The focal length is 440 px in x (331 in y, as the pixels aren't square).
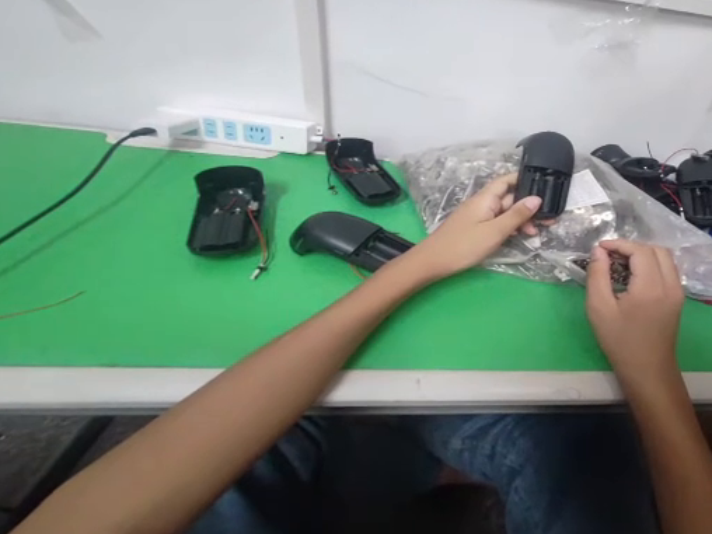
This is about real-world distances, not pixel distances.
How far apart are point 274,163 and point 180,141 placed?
13.1 cm

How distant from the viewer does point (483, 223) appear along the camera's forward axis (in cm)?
39.2

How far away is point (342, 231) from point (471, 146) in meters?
0.196

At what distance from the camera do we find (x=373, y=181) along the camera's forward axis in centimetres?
55.0

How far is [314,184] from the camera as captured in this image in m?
0.586

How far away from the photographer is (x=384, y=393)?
1.282 feet

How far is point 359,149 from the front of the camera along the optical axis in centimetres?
58.9

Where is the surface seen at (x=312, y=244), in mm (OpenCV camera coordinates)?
(-39, -31, 478)

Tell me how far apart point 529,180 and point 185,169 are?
0.419 metres

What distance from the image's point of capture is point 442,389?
1.262 ft

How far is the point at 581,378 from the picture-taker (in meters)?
0.373

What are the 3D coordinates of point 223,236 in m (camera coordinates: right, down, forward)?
(-0.116, -0.043, 0.487)

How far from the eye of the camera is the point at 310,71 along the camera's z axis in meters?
0.546

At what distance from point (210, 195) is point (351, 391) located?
1.037ft

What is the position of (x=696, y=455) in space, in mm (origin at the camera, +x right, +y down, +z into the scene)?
(235, 182, 306)

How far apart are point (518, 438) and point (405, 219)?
1.235 ft

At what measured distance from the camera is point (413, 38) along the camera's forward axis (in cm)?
47.1

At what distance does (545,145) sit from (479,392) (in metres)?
0.300
